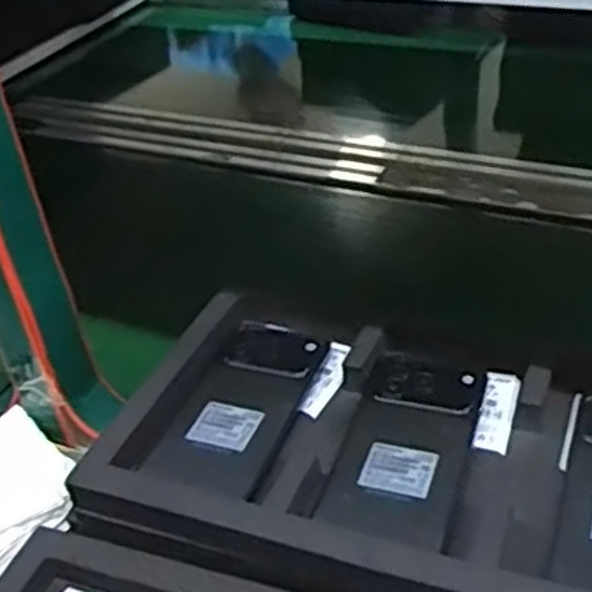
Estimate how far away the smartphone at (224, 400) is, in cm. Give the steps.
Edge pixels: (290, 328), (194, 485)
True size parallel to the image plane ≈ 12.2 cm
Apparent size = √((290 - 194)² + (485 - 328)²) = 184 px
Focal length ≈ 860 px
Distance = focal length · true size / apparent size = 860 · 12.2 / 184 = 57.0 cm
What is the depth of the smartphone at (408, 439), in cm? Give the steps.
Edge pixels: (422, 358), (374, 536)
True size parallel to the image plane ≈ 11.2 cm
Apparent size = √((422 - 374)² + (536 - 358)²) = 184 px
Distance = focal length · true size / apparent size = 860 · 11.2 / 184 = 52.3 cm
